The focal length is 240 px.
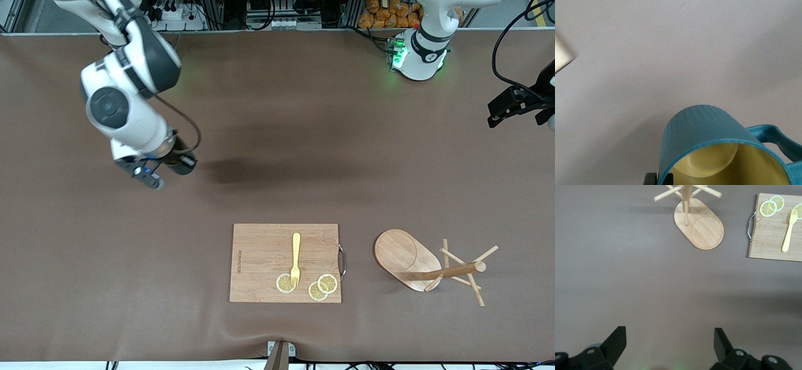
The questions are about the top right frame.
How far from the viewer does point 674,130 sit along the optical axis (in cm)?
17.5

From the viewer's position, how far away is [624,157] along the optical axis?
0.402 metres

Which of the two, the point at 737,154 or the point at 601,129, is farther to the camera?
the point at 601,129

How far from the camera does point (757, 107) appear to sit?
39.1cm

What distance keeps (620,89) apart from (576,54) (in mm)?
82

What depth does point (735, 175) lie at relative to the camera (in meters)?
0.207

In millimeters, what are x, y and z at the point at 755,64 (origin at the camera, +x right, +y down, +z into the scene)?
(120, -44, 372)

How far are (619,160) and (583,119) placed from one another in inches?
3.63

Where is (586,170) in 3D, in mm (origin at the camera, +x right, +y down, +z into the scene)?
(-160, 136, 404)

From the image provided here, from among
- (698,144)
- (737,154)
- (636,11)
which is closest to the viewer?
(698,144)

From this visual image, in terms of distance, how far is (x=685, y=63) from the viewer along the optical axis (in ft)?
1.202

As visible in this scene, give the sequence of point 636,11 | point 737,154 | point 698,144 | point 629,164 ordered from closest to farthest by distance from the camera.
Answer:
point 698,144, point 737,154, point 636,11, point 629,164

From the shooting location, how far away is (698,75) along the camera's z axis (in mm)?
373

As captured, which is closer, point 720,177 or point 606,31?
point 720,177

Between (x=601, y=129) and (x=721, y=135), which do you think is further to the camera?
(x=601, y=129)

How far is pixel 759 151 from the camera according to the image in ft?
0.595

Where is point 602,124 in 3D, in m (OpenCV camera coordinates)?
(-0.124, 0.053, 0.385)

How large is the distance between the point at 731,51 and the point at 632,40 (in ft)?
0.496

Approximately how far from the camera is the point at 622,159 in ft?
1.321

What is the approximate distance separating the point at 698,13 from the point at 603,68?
0.539ft

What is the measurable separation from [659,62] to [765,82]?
172mm

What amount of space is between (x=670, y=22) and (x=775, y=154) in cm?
26.4

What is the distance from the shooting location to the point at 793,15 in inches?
14.03
